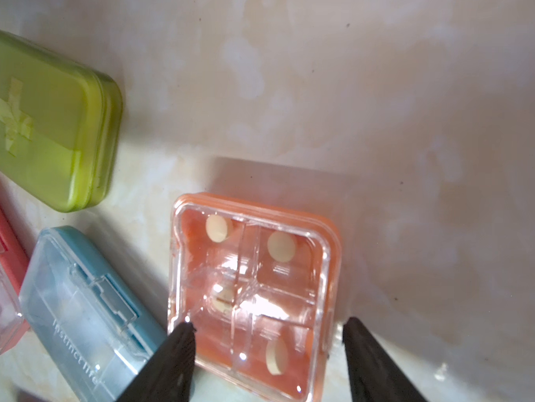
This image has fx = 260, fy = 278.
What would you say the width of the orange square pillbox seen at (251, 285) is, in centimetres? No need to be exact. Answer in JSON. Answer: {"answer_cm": 7}
